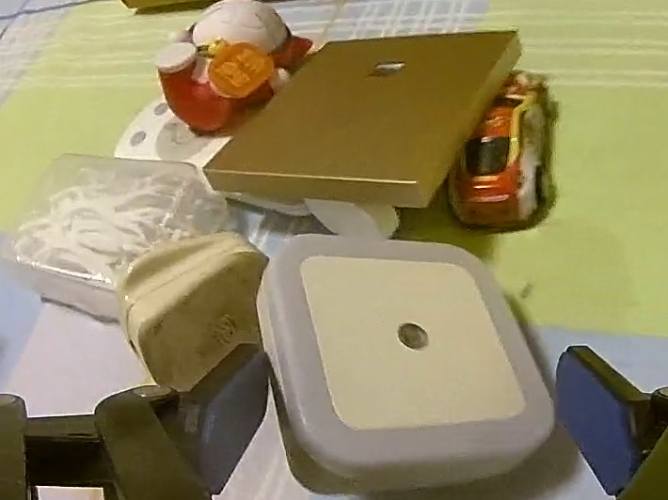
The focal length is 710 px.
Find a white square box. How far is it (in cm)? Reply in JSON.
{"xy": [405, 369], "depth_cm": 15.7}
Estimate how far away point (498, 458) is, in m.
0.150
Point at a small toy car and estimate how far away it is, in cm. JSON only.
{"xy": [500, 179], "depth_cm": 21.1}
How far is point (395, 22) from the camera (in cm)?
30.5
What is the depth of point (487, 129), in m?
0.218
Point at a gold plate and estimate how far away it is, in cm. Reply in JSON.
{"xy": [374, 119], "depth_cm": 22.5}
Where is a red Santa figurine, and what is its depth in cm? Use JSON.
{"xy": [228, 64], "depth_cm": 25.1}
